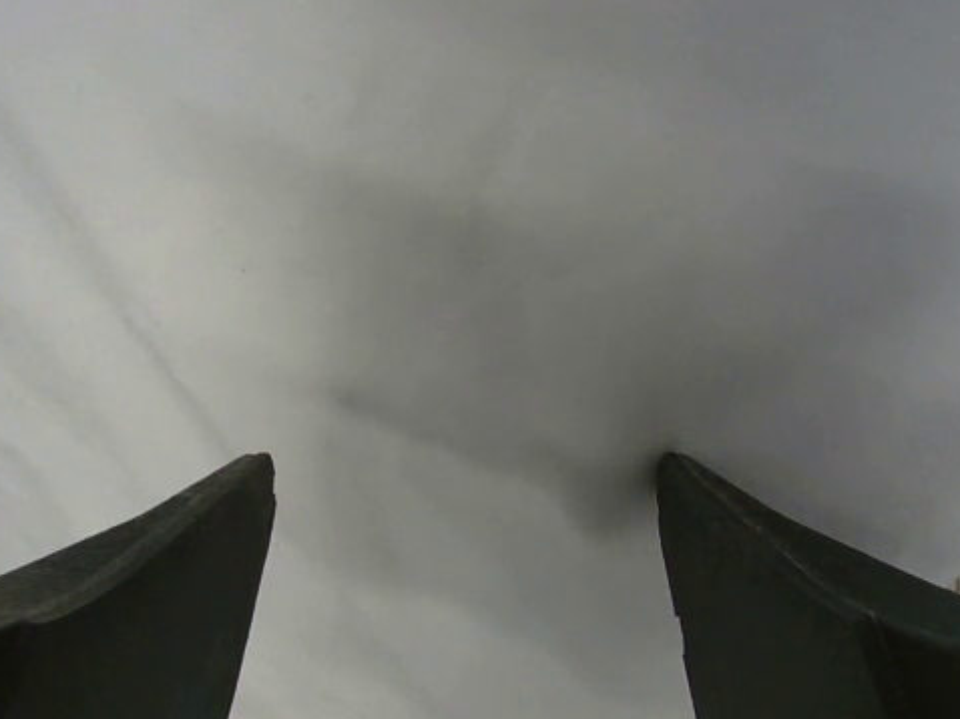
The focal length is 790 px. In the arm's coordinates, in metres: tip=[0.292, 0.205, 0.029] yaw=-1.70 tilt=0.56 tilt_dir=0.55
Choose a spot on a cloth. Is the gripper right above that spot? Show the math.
Cloth: pixel (462, 199)
Spot straight below the gripper: (492, 436)
Gap right in the image ≈ -0.005 m
Gap up in the image ≈ 0.049 m
Image right, in the arm's axes = (cos(yaw), sin(yaw)) = (cos(-1.70), sin(-1.70)) = (-0.129, -0.992)
Image up, in the arm's axes = (-sin(yaw), cos(yaw)) = (0.992, -0.129)
Move = gap right × image right + gap up × image up = -0.005 × (-0.129, -0.992) + 0.049 × (0.992, -0.129) = (0.049, -0.001) m
New position = tip + move = (0.292, 0.205) + (0.049, -0.001) = (0.341, 0.204) m
Distance to move = √(0.049² + (-0.001)²) = 0.049 m
Lined up (within 0.02 m)? 0.049 ≥ 0.02, so no
